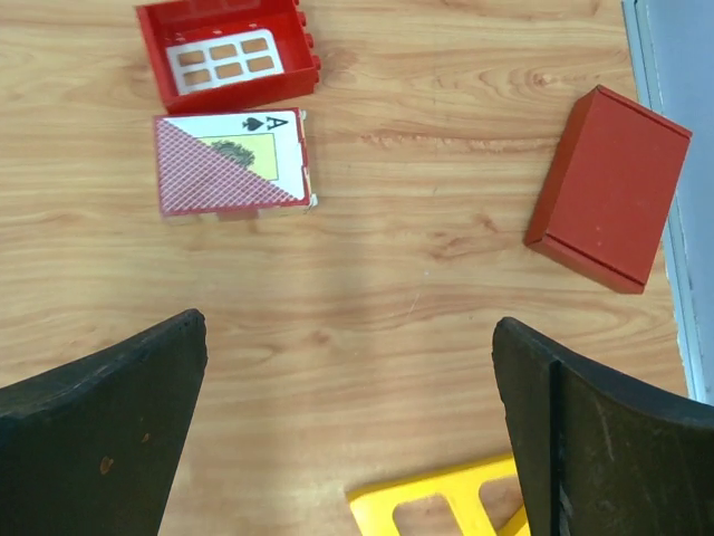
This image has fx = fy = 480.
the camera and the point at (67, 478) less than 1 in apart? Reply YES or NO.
NO

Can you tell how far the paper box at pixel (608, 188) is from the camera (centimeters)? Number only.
32.5

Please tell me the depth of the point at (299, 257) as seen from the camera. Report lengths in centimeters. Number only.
31.4

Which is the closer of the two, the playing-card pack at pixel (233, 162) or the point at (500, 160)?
playing-card pack at pixel (233, 162)

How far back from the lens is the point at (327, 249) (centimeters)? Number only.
31.8

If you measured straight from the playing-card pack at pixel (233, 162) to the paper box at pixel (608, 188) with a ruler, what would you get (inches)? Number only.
9.9

